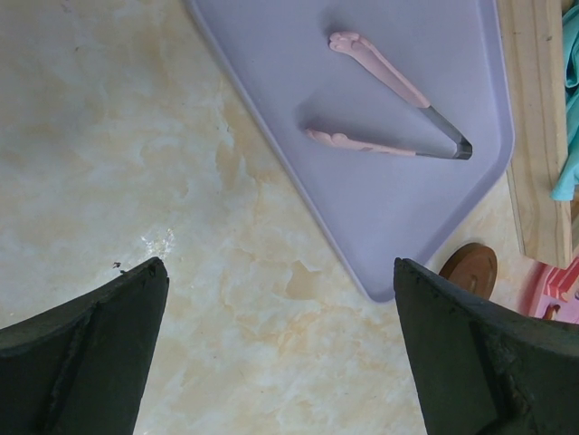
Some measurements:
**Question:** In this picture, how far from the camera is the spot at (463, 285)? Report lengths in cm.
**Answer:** 42.9 cm.

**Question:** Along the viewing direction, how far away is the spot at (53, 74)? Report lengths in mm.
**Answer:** 169 mm.

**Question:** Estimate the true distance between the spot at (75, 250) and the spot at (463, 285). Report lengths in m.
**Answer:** 0.383 m.

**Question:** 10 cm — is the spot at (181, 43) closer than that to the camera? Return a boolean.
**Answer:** False

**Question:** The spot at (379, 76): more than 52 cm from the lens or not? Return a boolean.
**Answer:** False

